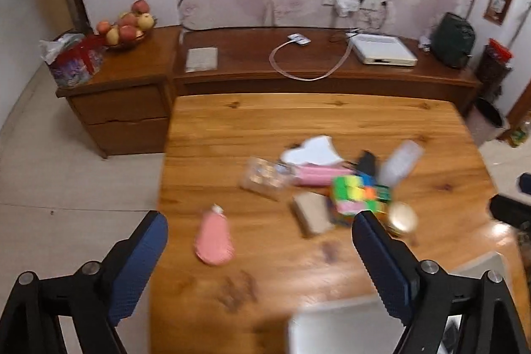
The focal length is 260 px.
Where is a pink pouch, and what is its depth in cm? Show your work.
Location: (214, 238)
Edge pixels: (195, 238), (230, 232)
Apparent size = √((230 − 195)² + (238 − 232)²) = 36 px
Actual size ≈ 4.4 cm
Distance from the camera = focal length × actual size ÷ apparent size = 260 × 4.4 ÷ 36 = 31.8 cm
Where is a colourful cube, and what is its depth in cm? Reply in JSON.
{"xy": [353, 195], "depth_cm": 30.1}
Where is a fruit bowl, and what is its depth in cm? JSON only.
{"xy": [127, 28], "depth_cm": 83.2}
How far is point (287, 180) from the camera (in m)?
0.347
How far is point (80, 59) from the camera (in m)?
0.724
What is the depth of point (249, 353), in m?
0.226
